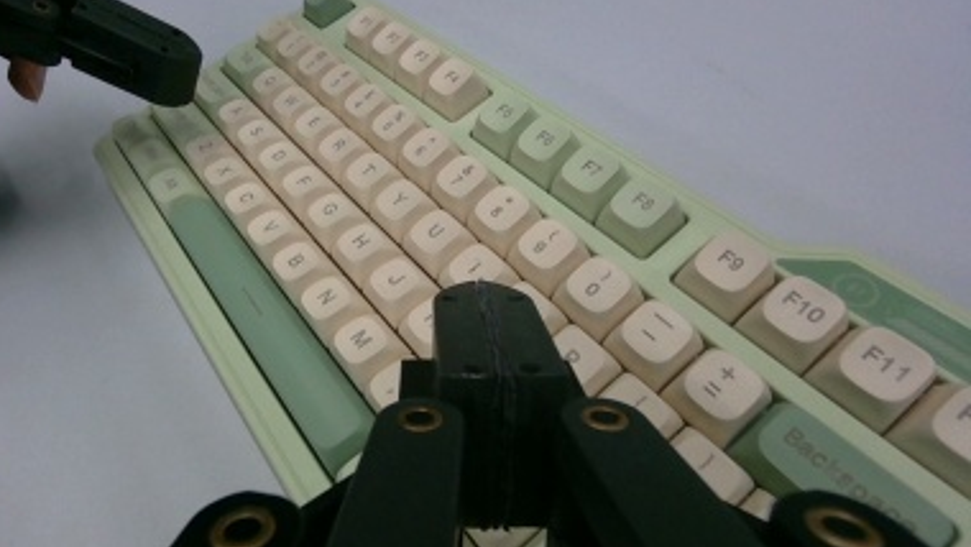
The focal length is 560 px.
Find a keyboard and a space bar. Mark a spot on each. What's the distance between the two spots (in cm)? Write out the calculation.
Keyboard: pixel (364, 177), depth: about 18.9 cm
Space bar: pixel (310, 384), depth: about 15.2 cm
Gap in the image plane: about 6.5 cm
Depth gap = 18.9 - 15.2 = 3.7 cm
Distance = sqrt(gap in the image plane^2 + depth gap^2) = sqrt(6.5^2 + 3.7^2) = 7.5 cm
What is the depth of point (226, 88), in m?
0.236
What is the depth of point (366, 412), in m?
0.147
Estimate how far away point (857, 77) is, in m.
0.217
